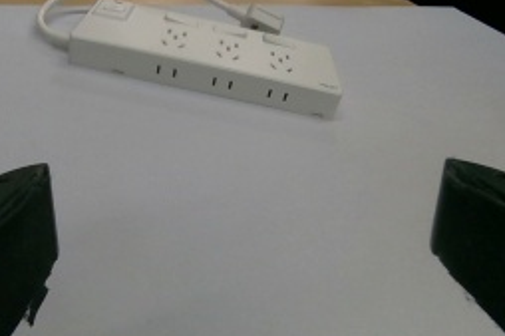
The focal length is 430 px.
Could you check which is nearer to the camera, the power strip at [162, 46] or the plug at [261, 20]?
power strip
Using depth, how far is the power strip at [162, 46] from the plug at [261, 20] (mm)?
116
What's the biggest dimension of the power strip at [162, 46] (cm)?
21.1
